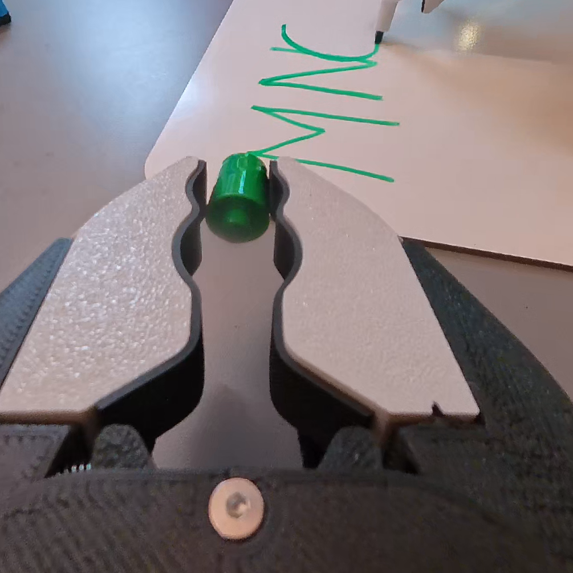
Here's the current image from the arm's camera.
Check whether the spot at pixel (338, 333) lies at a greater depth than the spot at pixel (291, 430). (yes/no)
no
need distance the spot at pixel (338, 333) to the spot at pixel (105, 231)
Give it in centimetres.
5.2
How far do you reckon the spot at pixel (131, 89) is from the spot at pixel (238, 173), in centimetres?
15.7
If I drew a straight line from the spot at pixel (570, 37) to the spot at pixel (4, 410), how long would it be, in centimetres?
31.0
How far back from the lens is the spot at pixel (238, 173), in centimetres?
12.7
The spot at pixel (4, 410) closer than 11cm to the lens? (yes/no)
yes
